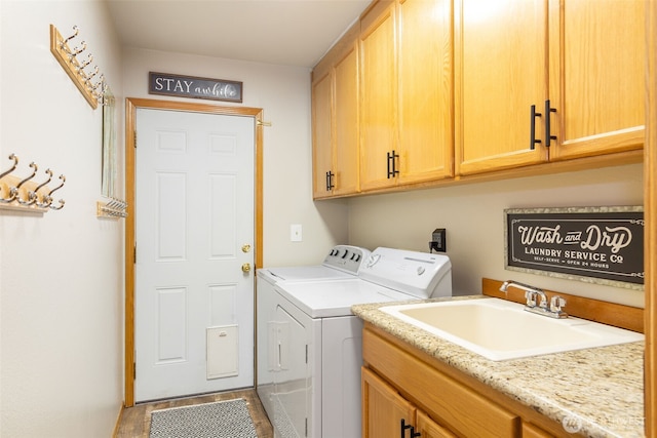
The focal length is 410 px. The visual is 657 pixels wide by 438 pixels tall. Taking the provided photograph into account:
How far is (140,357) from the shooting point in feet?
8.92

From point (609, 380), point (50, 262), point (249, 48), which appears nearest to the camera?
point (609, 380)

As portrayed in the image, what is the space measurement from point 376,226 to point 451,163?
129 centimetres

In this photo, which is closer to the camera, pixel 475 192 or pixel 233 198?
pixel 475 192

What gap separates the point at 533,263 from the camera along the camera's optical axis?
1547 millimetres

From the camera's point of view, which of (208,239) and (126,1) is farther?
(208,239)

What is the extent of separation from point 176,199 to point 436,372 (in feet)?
7.34

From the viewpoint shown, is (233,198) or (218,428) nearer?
(218,428)

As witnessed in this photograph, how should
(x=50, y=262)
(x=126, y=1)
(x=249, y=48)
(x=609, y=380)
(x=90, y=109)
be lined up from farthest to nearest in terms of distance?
(x=249, y=48)
(x=126, y=1)
(x=90, y=109)
(x=50, y=262)
(x=609, y=380)

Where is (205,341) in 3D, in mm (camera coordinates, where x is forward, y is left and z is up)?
(2855, 862, -859)

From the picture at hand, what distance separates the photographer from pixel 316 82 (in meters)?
2.97

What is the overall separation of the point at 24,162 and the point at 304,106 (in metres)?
2.30

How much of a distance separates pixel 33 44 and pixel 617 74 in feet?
4.71

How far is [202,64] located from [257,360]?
2140mm

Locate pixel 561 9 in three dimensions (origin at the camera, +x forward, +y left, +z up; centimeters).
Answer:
(108, -62, 56)

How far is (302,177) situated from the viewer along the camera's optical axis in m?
3.10

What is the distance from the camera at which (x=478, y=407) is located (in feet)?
3.10

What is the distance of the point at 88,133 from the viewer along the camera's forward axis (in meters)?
1.70

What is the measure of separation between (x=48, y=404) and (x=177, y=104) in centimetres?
212

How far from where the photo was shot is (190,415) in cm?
256

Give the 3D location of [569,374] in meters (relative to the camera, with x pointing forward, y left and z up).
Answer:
(0.86, -0.51, -0.33)

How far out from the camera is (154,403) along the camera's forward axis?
2734 mm

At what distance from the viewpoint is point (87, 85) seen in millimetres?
1608
